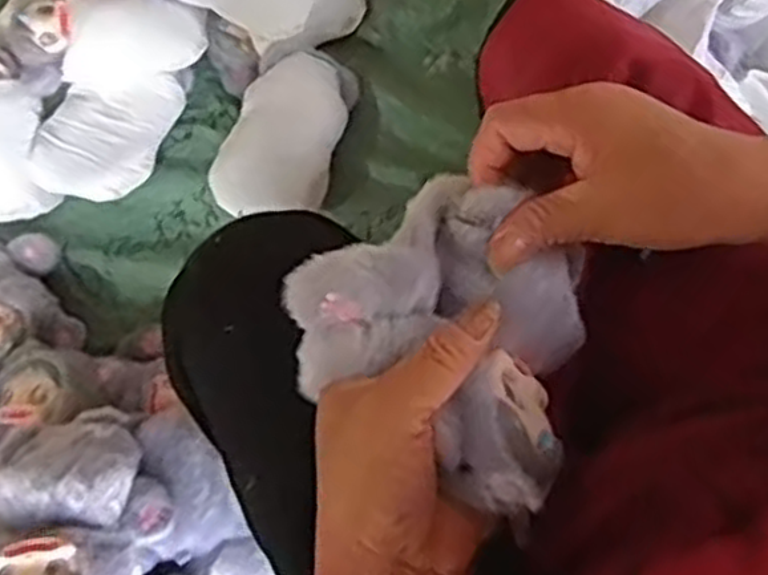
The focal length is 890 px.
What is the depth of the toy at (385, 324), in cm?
39.0
